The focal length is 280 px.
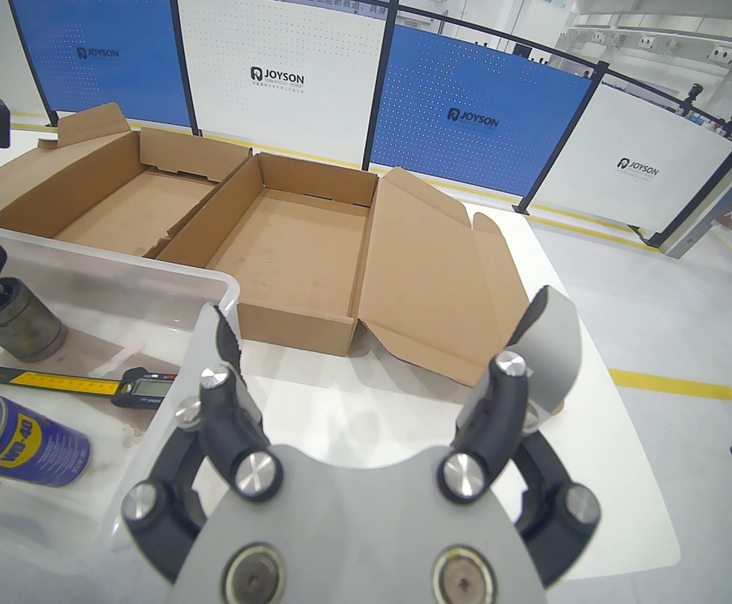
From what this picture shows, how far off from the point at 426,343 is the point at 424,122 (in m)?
2.30

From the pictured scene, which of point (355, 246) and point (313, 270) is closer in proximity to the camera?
point (313, 270)

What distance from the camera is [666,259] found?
7.348ft

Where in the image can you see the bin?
[222,293]

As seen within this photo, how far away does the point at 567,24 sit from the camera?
2.09 metres

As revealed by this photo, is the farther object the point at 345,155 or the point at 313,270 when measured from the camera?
the point at 345,155

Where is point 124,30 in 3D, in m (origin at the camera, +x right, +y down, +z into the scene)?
(-1.808, -1.955, 1.808)

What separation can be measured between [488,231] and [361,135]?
2.07 metres

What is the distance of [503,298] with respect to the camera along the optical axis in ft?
1.32

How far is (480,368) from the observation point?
0.969 feet

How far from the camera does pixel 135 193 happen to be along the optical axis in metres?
0.44

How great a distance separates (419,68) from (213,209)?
2.16m

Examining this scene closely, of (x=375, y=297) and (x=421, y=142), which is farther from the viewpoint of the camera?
(x=421, y=142)

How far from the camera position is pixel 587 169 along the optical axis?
214.7 cm

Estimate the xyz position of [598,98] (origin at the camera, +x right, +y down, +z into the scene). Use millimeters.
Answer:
(1654, -1354, 1795)

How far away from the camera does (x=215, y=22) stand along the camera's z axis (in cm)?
176.8

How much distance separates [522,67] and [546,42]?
0.90m

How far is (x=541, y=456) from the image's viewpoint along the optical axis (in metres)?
0.07
